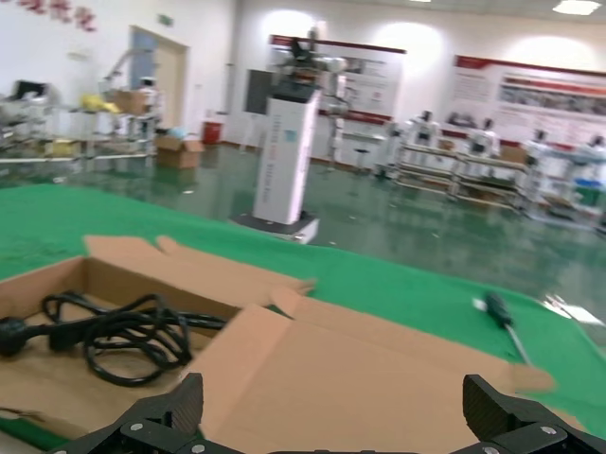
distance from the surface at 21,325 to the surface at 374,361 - 34.6 cm
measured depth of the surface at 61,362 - 36.1 cm
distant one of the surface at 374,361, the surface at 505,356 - The surface at 505,356
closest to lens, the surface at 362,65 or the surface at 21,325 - The surface at 21,325
